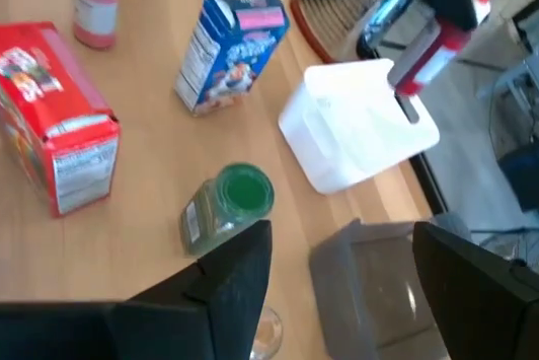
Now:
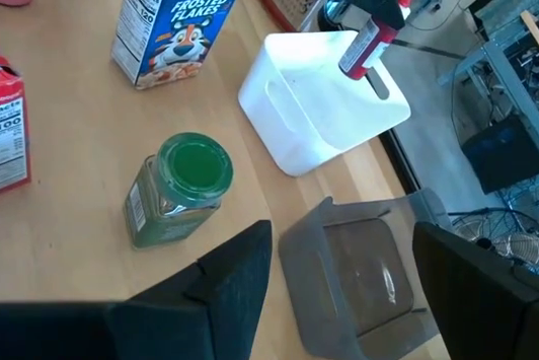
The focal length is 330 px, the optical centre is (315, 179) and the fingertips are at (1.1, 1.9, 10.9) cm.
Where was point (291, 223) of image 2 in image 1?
[321, 239]
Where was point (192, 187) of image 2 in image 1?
[240, 209]
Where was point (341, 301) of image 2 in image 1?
[364, 313]
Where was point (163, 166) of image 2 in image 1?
[219, 192]
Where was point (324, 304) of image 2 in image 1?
[348, 316]
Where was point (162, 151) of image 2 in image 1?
[218, 179]
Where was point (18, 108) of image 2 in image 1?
[114, 143]
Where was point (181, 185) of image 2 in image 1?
[232, 207]
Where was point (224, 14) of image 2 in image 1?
[269, 53]
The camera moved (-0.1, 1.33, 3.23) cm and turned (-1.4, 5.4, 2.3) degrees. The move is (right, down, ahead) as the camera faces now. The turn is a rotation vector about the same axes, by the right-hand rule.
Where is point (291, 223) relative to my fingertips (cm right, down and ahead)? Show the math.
Match in image 1: (321, 239)
Lens distortion: small
With the camera's turn undone = (321, 239) rotated by (1.4, -5.4, -2.3) degrees = (292, 231)
Disparity in y = 231 - 223 = 8 px, too small to triangulate
Depth ≈ 35.0 cm
Right of the camera = (x - centre x) × depth / focal length = (291 - 315) × 35.0 / 330 = -2.5 cm
Down from the camera = (y - centre y) × depth / focal length = (223 - 179) × 35.0 / 330 = 4.7 cm
From the fingertips = (right, down, depth) - fingertips = (-2.5, 4.7, 35.0) - (1.1, 1.9, 10.9) = (-3.6, 2.8, 24.1) cm
Between the fingers? no
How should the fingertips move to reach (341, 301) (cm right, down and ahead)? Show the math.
Match in image 1: (364, 313)
Lens distortion: small
With the camera's turn undone = (364, 313) rotated by (1.4, -5.4, -2.3) degrees = (337, 301)
Disparity in x = 337 - 341 = -4 px, too small to triangulate
Depth ≈ 24.7 cm
Right of the camera = (x - centre x) × depth / focal length = (341 - 315) × 24.7 / 330 = 1.9 cm
Down from the camera = (y - centre y) × depth / focal length = (301 - 179) × 24.7 / 330 = 9.1 cm
From the fingertips = (right, down, depth) - fingertips = (1.9, 9.1, 24.7) - (1.1, 1.9, 10.9) = (0.8, 7.2, 13.8) cm
Between the fingers? no
